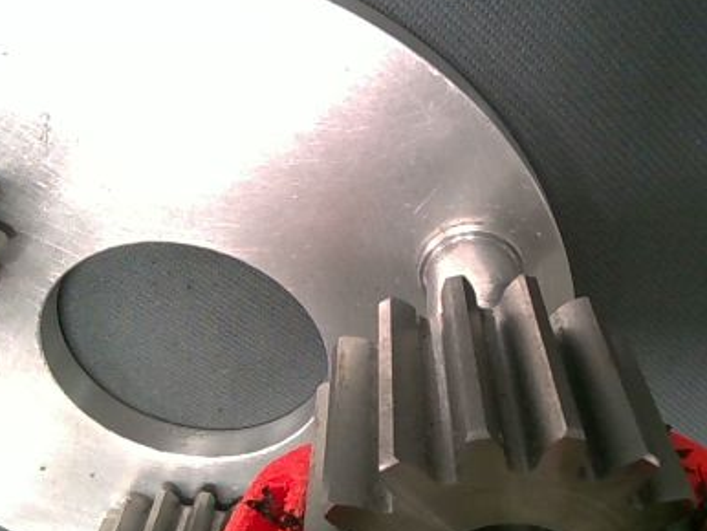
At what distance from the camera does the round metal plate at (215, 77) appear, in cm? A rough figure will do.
Its depth is about 10 centimetres.
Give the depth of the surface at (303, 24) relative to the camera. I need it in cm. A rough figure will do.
The surface at (303, 24) sits about 9 centimetres away.
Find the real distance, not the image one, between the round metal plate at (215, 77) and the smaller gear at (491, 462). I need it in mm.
Around 62 millimetres, point to point.
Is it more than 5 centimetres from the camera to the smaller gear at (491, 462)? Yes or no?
yes
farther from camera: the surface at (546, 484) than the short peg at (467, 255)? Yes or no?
no
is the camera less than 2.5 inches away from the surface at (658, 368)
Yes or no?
no
